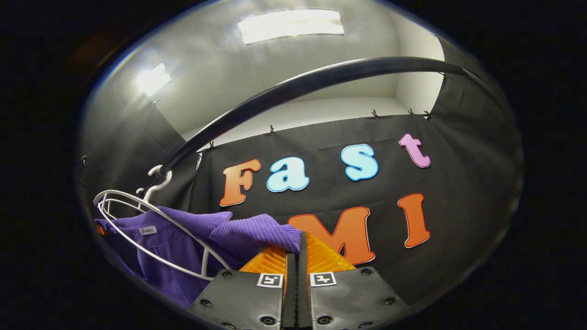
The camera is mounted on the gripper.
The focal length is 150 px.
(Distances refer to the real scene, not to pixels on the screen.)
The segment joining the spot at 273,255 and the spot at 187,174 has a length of seventy-three centimetres.
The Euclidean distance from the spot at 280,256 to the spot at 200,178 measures seventy centimetres.
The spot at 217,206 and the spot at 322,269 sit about sixty-three centimetres from each other.
